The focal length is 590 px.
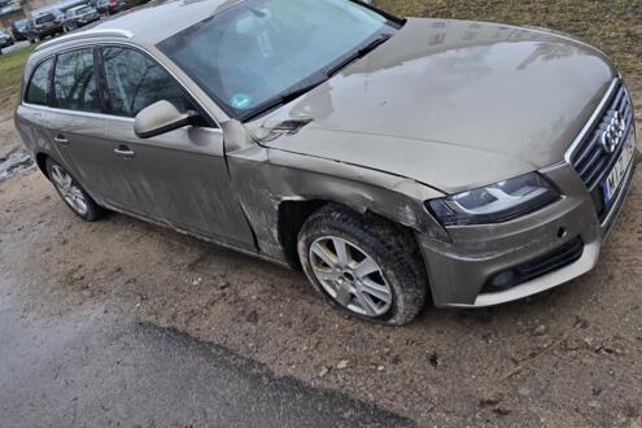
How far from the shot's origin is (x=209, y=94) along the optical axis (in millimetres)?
3206

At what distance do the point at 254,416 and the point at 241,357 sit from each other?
45 cm

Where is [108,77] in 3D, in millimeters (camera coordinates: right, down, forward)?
(-1400, -902, 3880)

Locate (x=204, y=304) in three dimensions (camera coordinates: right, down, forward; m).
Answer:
(-0.74, 0.57, 3.78)

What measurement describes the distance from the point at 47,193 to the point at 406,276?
5050mm

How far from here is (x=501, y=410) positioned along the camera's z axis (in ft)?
8.15

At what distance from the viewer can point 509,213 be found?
7.96 feet

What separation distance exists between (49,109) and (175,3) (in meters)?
1.39

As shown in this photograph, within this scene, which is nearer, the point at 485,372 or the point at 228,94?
the point at 485,372

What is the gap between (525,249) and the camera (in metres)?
2.49

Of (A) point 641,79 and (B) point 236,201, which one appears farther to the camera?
(A) point 641,79

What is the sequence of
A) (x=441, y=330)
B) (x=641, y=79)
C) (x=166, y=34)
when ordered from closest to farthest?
(x=441, y=330), (x=166, y=34), (x=641, y=79)

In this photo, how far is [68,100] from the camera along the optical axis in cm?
439

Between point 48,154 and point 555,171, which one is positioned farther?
point 48,154

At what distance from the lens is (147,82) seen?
3537mm

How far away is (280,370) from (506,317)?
116cm

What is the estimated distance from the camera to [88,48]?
13.2ft

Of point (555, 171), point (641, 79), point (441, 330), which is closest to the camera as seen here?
point (555, 171)

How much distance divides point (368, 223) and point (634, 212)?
1673 millimetres

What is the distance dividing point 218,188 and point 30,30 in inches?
1472

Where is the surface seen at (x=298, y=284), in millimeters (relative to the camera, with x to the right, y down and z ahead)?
(-134, 430, 3649)

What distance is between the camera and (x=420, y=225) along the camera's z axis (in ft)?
8.21

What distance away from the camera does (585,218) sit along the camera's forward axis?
2.55 m
